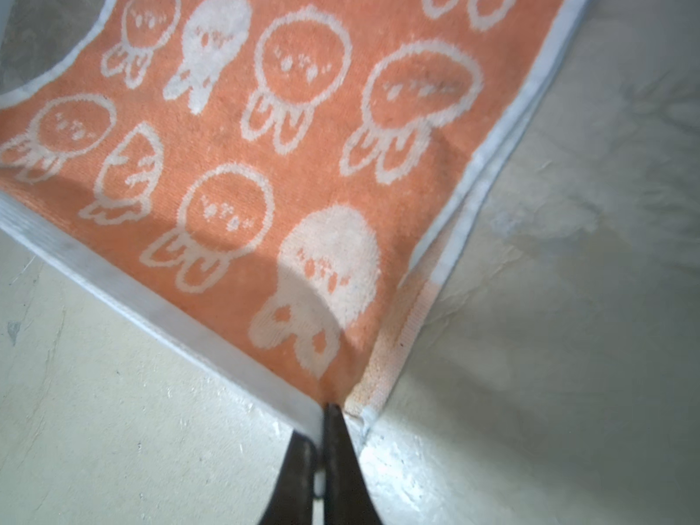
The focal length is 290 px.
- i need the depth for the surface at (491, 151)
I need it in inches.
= 4.8
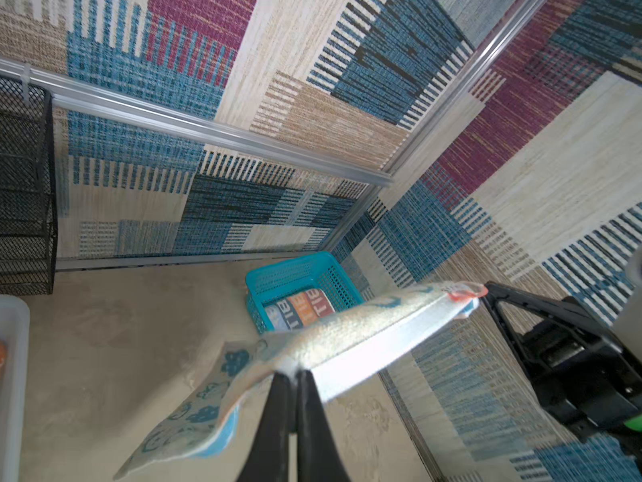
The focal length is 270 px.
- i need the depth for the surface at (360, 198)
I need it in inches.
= 36.9
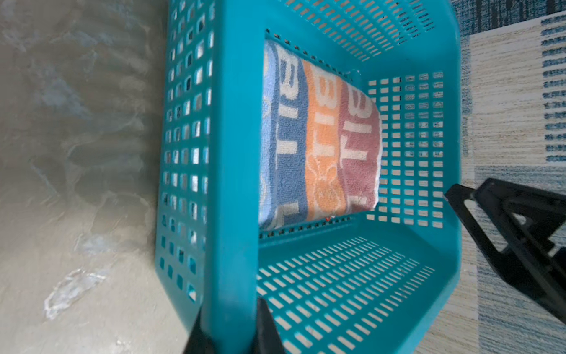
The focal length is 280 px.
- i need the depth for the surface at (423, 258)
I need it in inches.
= 11.8
